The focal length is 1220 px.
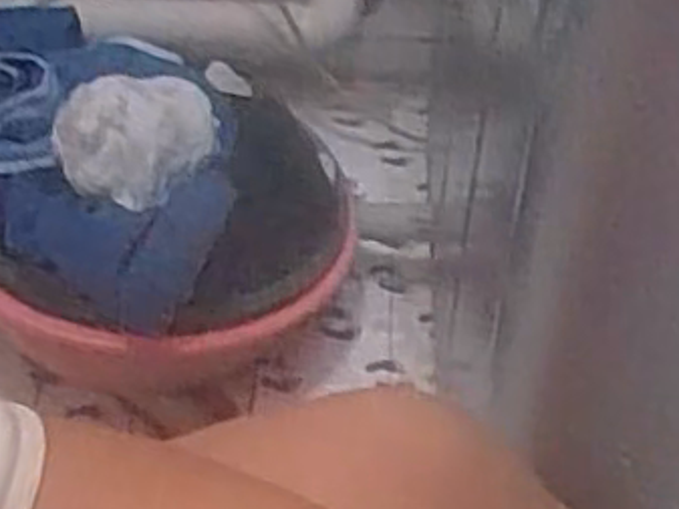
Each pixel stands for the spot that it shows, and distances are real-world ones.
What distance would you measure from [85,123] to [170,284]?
0.443 feet

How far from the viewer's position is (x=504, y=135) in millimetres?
1293

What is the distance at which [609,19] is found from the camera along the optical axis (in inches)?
46.17

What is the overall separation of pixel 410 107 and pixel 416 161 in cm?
6.3

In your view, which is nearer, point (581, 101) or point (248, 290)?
point (248, 290)

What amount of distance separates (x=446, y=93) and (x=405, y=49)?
65mm

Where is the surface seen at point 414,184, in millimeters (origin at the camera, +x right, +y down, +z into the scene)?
(78, -74, 1280)

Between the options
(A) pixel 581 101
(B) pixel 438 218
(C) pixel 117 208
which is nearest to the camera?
(C) pixel 117 208

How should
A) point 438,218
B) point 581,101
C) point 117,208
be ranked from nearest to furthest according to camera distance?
point 117,208 < point 438,218 < point 581,101

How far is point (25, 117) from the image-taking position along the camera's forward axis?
95.8 centimetres

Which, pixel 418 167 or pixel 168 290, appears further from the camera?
pixel 418 167

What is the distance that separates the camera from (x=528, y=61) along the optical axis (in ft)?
4.15

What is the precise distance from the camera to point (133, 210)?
921 millimetres

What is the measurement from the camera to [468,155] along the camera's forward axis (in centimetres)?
128.1

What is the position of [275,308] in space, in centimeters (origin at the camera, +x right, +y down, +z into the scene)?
(-5.1, 4.3, 97.4)

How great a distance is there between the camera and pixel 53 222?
3.152 feet

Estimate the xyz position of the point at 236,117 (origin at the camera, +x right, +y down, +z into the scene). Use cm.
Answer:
(-8.3, -11.1, 99.4)

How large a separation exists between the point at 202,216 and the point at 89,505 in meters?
0.56

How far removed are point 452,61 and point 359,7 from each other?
11.7 cm

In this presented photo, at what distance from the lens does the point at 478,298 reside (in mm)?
1129

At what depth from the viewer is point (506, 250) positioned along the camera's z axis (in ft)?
3.74

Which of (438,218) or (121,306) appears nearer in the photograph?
(121,306)

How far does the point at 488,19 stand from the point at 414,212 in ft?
0.83
